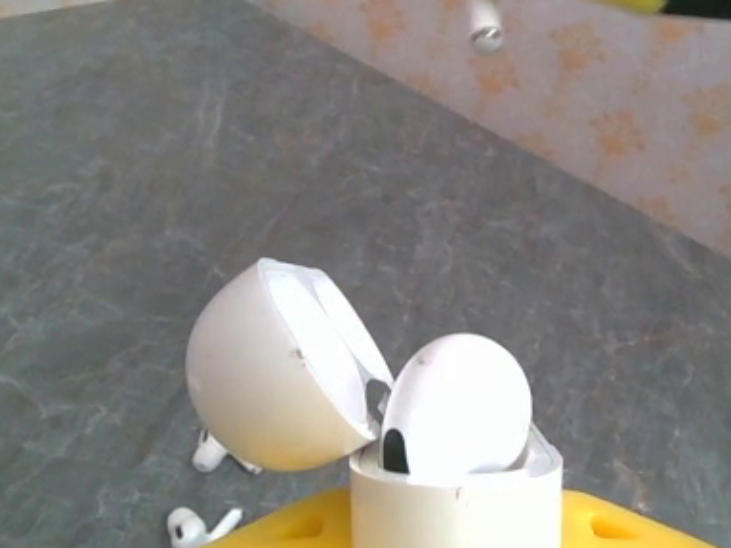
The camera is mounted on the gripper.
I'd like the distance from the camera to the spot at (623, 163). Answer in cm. 72.5 cm
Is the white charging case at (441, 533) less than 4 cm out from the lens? no
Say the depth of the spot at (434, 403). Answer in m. 0.072 m
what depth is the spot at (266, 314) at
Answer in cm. 6.9 cm
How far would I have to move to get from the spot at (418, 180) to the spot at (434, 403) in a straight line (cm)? 55.8 cm
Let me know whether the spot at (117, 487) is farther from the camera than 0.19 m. yes
